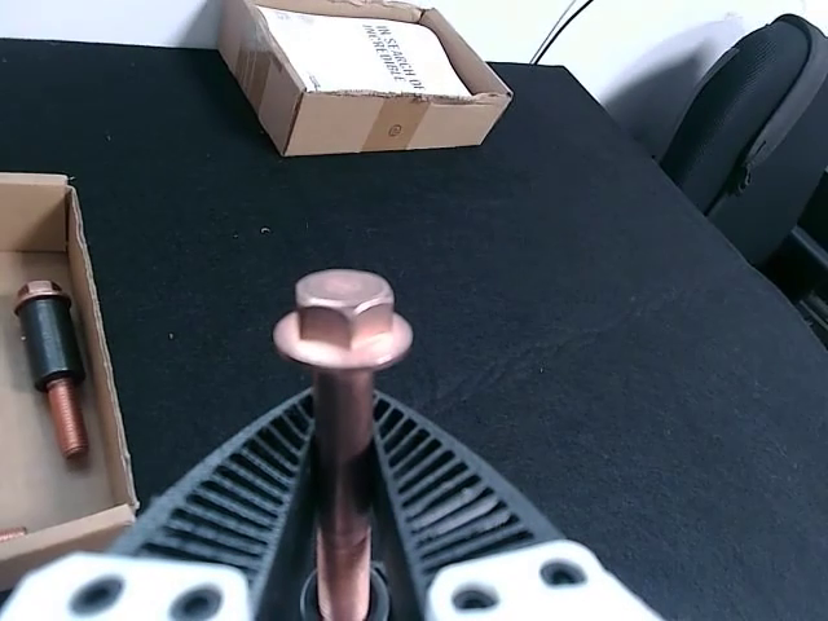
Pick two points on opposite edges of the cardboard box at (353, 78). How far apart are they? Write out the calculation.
True size ≈ 20.1 cm
Opposite edges: (237, 78), (498, 78)
Size in pixels = 498 - 237 = 261 px
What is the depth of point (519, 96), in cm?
58.0
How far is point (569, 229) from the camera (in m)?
0.468
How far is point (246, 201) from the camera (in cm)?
34.9
